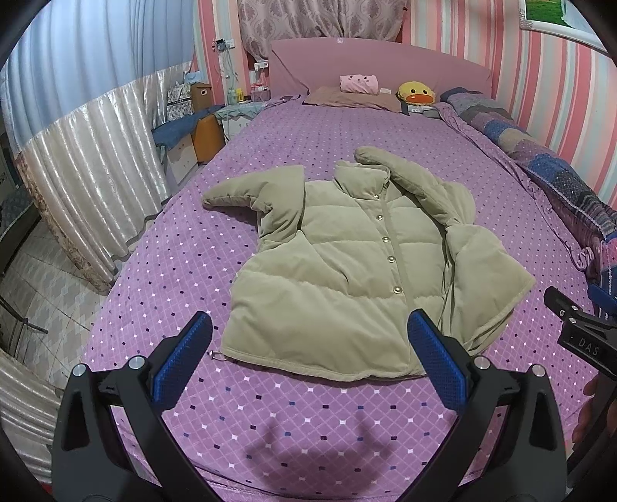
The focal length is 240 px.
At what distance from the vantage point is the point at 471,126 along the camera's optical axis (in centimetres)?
111.9

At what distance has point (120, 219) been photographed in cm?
114.3

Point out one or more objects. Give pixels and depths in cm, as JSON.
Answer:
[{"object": "purple bed", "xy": [309, 406], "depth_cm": 30.2}]

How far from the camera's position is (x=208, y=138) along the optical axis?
1733mm

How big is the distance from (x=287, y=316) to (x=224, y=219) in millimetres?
382

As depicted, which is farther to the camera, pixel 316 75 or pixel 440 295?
pixel 316 75

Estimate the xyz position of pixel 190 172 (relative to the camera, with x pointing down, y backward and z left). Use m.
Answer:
(-0.638, -1.789, 0.976)

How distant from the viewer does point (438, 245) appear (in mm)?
450

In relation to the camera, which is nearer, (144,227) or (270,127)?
(270,127)

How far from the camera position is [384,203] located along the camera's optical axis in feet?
1.812

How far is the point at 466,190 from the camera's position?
1.666 feet

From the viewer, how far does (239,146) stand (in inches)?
38.13

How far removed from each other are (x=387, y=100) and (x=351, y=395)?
1759 mm

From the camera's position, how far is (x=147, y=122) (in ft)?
3.813

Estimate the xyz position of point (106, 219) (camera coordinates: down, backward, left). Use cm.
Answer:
(-16.3, -102.8, 116.3)

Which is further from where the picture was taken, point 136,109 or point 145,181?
point 145,181

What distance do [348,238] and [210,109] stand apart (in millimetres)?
1982

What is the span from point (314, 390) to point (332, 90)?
1816mm
